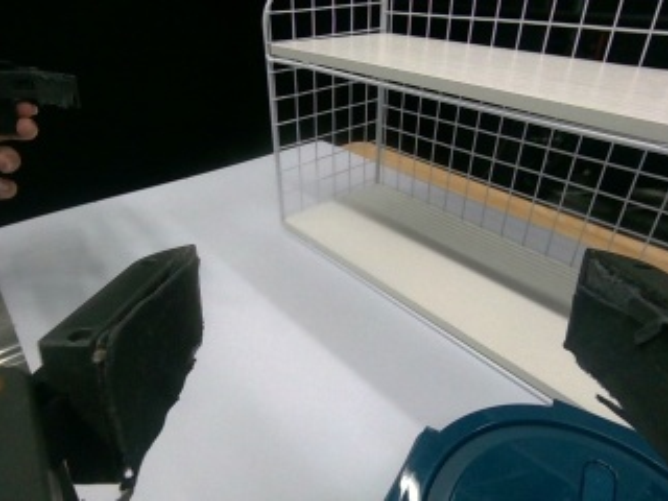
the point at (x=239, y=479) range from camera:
270 mm
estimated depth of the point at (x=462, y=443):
217 mm
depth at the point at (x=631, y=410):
77 mm
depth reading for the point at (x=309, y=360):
352 mm
